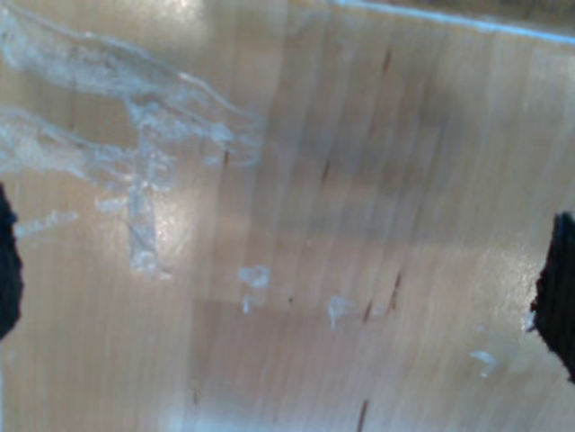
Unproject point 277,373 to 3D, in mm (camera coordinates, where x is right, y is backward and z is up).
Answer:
(-4, -133, -38)

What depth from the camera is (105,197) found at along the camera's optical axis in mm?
115

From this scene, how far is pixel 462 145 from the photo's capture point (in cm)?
10.7

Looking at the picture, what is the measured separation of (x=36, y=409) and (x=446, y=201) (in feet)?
0.374

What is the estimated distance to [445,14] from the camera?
97mm

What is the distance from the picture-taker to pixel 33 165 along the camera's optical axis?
11.2cm

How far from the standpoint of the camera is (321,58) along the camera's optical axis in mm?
101

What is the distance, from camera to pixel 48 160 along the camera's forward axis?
0.112 meters

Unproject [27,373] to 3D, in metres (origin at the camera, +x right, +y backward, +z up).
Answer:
(-0.066, -0.136, -0.039)

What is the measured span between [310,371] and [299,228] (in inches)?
1.52

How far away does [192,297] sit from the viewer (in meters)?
0.124

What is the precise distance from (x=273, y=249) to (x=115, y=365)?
0.051m

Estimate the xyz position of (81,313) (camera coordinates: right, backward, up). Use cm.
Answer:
(-4.9, -12.7, -2.3)

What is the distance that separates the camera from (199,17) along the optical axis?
0.323 ft

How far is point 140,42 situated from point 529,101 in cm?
7.3

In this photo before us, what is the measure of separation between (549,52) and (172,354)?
0.103 m

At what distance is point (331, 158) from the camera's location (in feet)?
0.358

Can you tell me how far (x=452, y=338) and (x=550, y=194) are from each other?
1.54 inches
